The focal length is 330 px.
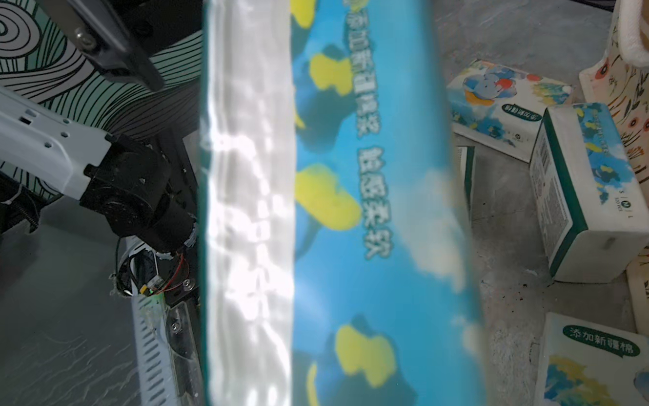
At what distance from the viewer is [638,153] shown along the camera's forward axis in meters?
0.319

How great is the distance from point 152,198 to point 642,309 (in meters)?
0.504

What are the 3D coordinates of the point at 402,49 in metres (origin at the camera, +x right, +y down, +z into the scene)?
(0.017, -0.030, 0.068)

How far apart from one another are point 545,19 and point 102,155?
0.692m

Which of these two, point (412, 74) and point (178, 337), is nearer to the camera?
point (412, 74)

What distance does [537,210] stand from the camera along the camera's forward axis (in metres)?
0.337

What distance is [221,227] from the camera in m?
0.064

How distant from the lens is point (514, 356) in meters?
0.277

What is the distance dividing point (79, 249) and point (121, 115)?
24.6 centimetres

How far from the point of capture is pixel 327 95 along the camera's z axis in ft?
0.223

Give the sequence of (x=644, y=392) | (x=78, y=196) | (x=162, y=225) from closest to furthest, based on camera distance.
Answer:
(x=644, y=392) < (x=78, y=196) < (x=162, y=225)

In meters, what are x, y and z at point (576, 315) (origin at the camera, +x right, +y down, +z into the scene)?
(0.234, 0.097, 0.279)

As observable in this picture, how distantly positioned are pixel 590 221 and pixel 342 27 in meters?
0.271

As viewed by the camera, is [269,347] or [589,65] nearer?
[269,347]

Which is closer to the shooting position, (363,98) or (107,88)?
(363,98)

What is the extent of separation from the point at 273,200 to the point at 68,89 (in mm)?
724

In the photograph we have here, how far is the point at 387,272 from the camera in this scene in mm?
55

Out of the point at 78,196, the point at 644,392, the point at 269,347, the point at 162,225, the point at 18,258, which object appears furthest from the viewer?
the point at 18,258

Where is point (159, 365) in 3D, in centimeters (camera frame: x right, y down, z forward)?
(-18.7, 17.4, 39.0)

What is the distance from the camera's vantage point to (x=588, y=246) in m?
0.248

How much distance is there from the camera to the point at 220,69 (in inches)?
2.93

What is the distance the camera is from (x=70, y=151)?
363 millimetres

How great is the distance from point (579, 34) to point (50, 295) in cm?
89.9
